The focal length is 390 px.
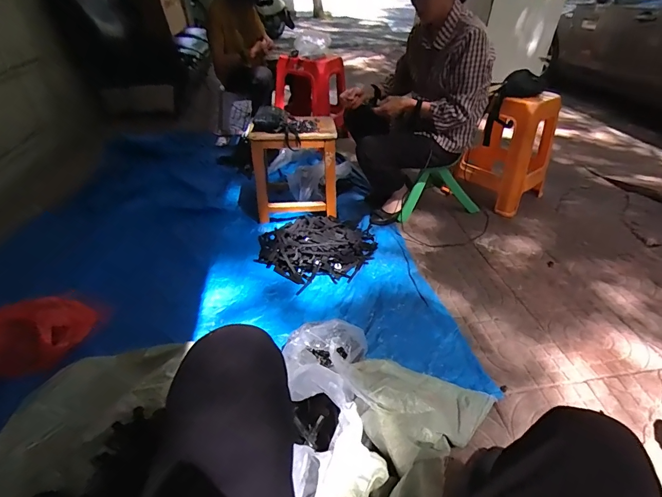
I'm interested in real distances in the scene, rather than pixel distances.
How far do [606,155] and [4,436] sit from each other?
2718mm

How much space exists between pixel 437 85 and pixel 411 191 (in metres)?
0.395

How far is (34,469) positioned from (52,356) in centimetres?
31.2

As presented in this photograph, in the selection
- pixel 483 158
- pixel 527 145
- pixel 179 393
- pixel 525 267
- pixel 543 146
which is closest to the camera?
pixel 179 393

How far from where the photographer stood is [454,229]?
1538mm

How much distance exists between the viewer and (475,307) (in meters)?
1.171

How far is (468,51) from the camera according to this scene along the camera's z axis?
1.224 m

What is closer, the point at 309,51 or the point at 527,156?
the point at 527,156

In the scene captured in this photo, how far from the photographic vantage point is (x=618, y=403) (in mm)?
859

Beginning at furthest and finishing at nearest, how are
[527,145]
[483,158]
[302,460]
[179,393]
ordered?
[483,158], [527,145], [302,460], [179,393]

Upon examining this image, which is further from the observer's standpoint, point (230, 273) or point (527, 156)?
point (527, 156)

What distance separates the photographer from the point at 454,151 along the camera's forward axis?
1.422m

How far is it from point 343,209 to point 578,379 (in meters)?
1.032

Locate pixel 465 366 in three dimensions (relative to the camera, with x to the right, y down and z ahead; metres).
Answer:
(0.349, 0.305, 0.980)

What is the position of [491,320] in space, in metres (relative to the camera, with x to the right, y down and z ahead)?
(0.476, 0.214, 1.119)

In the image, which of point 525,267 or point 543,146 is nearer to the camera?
point 525,267

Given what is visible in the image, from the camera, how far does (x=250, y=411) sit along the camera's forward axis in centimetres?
43.1

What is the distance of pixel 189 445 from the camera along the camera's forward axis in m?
0.407

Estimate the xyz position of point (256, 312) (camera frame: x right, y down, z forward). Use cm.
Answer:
(-22.2, 19.3, 117.6)

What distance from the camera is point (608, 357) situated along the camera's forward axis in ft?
3.156

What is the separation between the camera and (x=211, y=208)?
1.677 meters

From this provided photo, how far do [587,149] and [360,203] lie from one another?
1.492 m

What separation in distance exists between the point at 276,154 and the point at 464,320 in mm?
1197
